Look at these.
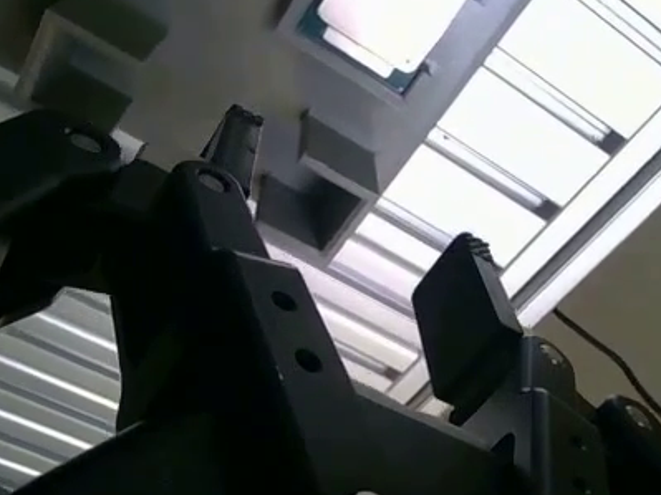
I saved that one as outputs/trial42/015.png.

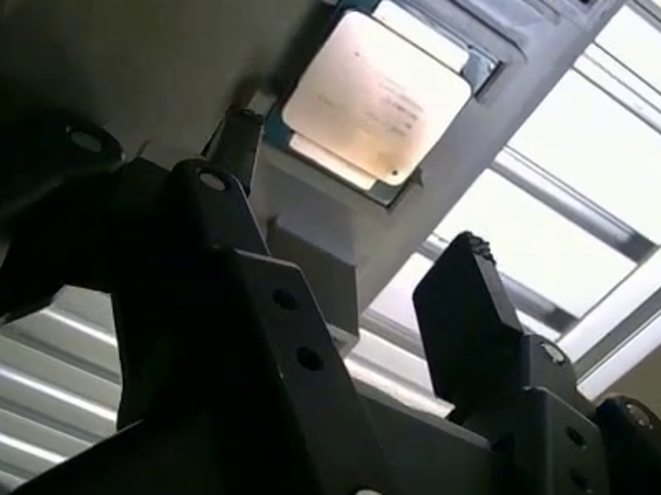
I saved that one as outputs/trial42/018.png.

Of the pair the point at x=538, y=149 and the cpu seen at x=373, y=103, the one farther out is the point at x=538, y=149.
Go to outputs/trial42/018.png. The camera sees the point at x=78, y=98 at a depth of 7.6 inches.
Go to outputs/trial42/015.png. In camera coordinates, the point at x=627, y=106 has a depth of 10.5 inches.
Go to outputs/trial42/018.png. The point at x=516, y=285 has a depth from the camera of 9.5 inches.
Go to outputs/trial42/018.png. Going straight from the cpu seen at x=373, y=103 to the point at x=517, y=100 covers 1.8 inches.
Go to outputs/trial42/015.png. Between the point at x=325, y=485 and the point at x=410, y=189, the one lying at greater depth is the point at x=410, y=189.
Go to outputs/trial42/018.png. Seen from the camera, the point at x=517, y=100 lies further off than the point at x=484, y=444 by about 3.9 inches.
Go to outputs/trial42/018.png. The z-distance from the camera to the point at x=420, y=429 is 3.5 inches.
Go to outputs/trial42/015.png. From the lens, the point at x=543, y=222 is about 11.7 inches away.
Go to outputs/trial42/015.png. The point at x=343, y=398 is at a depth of 3.0 inches.
